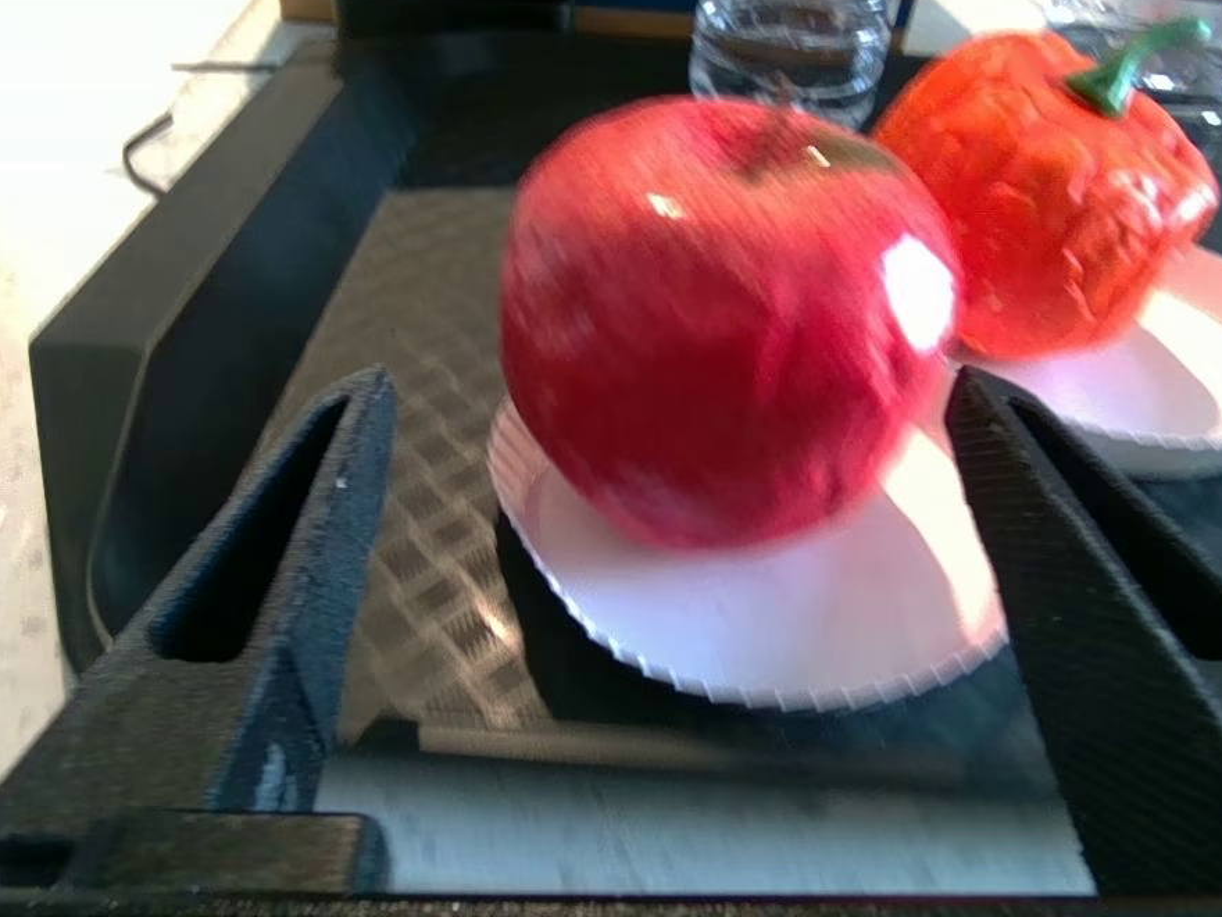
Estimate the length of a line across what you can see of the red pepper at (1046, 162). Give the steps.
Actual size ~ 7.4 cm
Endpoints: (991, 34), (1121, 335)
Apparent size = sqrt((1121 - 991)**2 + (335 - 34)**2) = 328 px
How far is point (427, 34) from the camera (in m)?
0.343
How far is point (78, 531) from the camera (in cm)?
15.0
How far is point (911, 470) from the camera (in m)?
0.184
